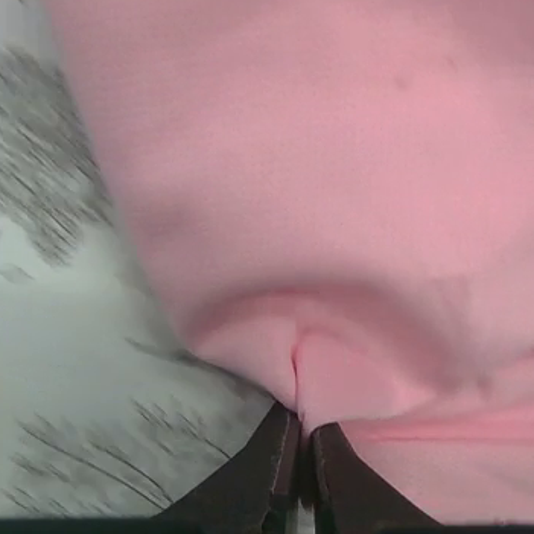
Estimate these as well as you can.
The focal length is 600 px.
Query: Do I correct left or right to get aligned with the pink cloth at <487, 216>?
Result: Right.
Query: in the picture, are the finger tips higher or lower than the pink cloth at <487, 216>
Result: Lower.
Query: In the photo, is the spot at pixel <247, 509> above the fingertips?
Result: No.
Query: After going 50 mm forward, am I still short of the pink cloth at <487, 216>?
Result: No.
